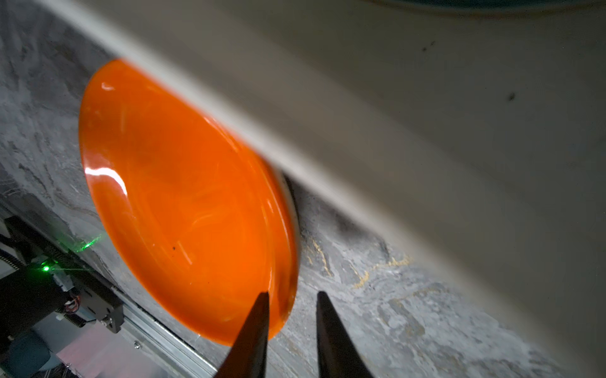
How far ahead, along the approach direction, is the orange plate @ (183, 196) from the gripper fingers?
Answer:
Measured along the approach axis, the fingertips are short of the orange plate @ (183, 196) by 2.1 inches.
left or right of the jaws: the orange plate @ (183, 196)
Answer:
The side of the gripper that the orange plate @ (183, 196) is on is the left.
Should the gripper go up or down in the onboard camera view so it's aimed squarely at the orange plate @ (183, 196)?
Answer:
Seen from the hand camera, aiming at the orange plate @ (183, 196) calls for a shift up.
